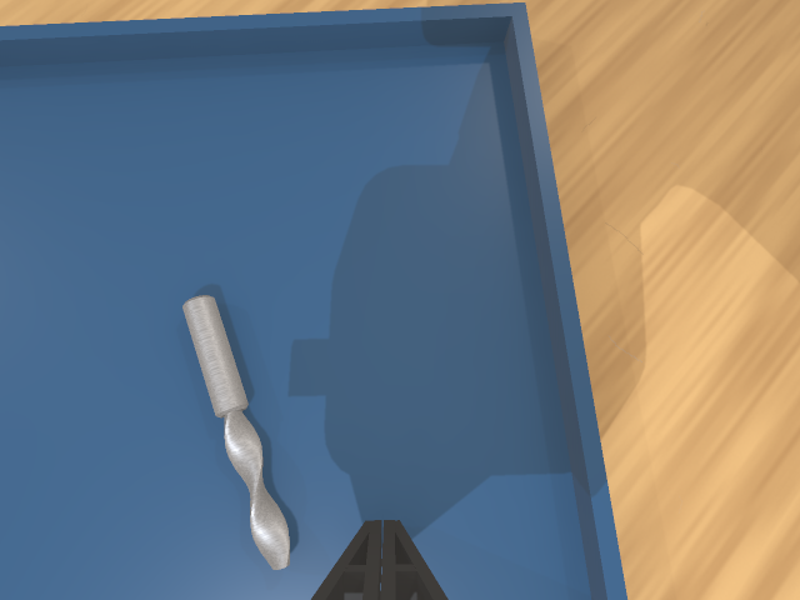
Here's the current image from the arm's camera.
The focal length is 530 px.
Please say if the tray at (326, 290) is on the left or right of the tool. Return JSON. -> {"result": "left"}
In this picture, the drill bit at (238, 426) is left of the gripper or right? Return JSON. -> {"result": "left"}
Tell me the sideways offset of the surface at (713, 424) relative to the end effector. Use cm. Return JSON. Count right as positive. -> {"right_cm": 10.9}
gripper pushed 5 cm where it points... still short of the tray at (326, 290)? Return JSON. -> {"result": false}
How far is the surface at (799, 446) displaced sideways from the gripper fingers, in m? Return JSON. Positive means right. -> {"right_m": 0.137}
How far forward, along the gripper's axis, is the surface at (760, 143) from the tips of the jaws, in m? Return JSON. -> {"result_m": 0.046}
